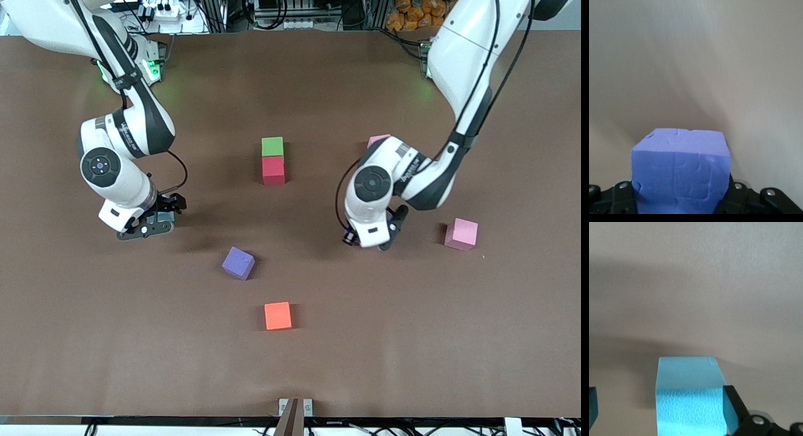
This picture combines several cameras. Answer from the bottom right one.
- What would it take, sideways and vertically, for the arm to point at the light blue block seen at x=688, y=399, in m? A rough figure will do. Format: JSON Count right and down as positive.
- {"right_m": 0.02, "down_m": 0.01}
